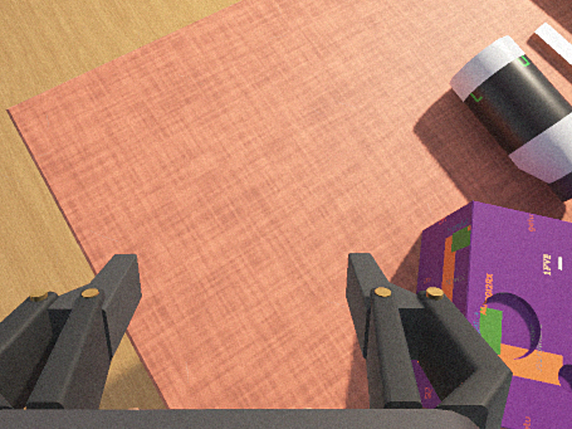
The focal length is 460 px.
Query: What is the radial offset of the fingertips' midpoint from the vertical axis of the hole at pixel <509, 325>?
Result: 11.8cm
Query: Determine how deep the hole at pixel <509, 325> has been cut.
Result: 0.4cm
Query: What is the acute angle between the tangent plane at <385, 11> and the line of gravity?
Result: 90°
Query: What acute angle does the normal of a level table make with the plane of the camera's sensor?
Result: 73°
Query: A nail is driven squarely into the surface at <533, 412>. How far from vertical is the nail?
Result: 0°
